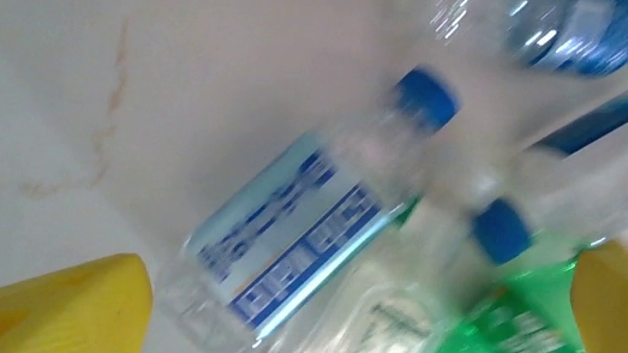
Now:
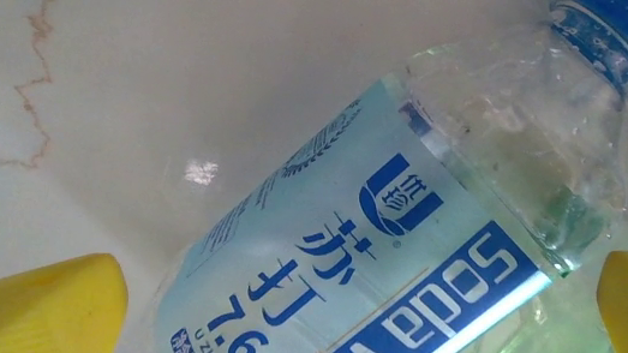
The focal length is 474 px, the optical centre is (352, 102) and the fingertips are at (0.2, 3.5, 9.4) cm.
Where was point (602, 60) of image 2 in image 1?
[409, 117]
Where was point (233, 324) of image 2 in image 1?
[233, 239]
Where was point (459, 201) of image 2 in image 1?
[345, 171]
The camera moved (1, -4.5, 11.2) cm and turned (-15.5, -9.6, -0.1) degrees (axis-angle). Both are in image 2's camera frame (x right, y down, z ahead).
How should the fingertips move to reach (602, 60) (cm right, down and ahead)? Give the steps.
Match in image 1: (409, 117)
Lens distortion: small
Without the rotation = (409, 117) rotated by (15.5, 9.6, 0.1) degrees = (496, -15)
Disparity in x = 496 - 602 = -106 px
Pixels from centre = 496 - 352 = 144 px
Depth = (focal length · move right - pixels from centre · move ahead) / disparity = (474 · 1 - 144 · 11.2) / (-106) = (474 - 1612.8) / (-106) = -1138.8 / (-106) = 10.7 cm
Right of the camera = (x - centre x) · depth / focal length = (602 - 352) · 10.7 / 474 = 5.6 cm
Down from the camera = (y - centre y) · depth / focal length = (60 - 102) · 10.7 / 474 = -0.9 cm
Offset = (right, down, depth) - fingertips = (5.6, -0.9, 10.7) - (0.2, 3.5, 9.4) = (5.4, -4.4, 1.3) cm
Between the fingers? no
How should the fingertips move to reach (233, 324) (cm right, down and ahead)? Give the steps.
Match in image 1: (233, 239)
Lens distortion: small
Without the rotation = (233, 239) rotated by (15.5, 9.6, 0.1) degrees = (318, 105)
Disparity in y = 105 - 324 = -219 px
Pixels from centre = 105 - 102 = 3 px
Depth = (focal length · move down - pixels from centre · move ahead) / disparity = (474 · (-4.5) - 3 · 11.2) / (-219) = (-2133 - 33.6) / (-219) = -2166.6 / (-219) = 9.9 cm
Right of the camera = (x - centre x) · depth / focal length = (233 - 352) · 9.9 / 474 = -2.5 cm
Down from the camera = (y - centre y) · depth / focal length = (324 - 102) · 9.9 / 474 = 4.6 cm
Offset = (right, down, depth) - fingertips = (-2.5, 4.6, 9.9) - (0.2, 3.5, 9.4) = (-2.7, 1.1, 0.5) cm
Between the fingers? maybe
